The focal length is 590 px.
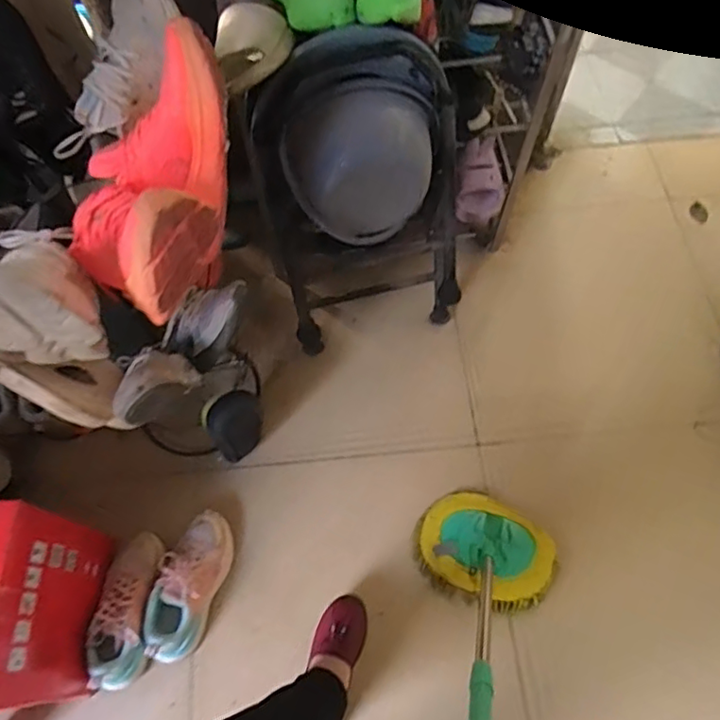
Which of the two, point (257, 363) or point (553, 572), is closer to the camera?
point (553, 572)

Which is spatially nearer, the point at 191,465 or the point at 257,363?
the point at 191,465

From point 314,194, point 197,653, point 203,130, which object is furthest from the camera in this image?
point 197,653

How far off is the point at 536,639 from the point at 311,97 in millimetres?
990

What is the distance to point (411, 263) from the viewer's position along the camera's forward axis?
116.6 centimetres

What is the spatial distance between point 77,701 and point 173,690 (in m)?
0.157

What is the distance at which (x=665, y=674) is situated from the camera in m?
1.077

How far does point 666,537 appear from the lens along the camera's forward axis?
1156 millimetres

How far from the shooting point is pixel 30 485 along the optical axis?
1.165 meters

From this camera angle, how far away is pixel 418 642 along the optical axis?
3.483ft

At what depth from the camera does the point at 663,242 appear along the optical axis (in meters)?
1.425

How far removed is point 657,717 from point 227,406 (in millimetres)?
925

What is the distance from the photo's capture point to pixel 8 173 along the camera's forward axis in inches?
29.67

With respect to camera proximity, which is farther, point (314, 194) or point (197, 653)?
point (197, 653)

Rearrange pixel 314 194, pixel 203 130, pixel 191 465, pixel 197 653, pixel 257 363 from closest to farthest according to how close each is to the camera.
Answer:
pixel 203 130 < pixel 314 194 < pixel 197 653 < pixel 191 465 < pixel 257 363

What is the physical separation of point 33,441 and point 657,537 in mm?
1225

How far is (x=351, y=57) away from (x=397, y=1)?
0.305 ft

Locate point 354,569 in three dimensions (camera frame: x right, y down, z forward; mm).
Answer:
(-10, 395, 1118)

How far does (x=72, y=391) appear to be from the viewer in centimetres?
79.8

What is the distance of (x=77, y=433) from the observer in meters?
1.181

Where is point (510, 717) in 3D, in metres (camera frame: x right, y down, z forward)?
(0.255, 0.606, 1.003)

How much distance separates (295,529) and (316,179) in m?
0.657

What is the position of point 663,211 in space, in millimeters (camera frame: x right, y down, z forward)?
(741, -363, 1443)
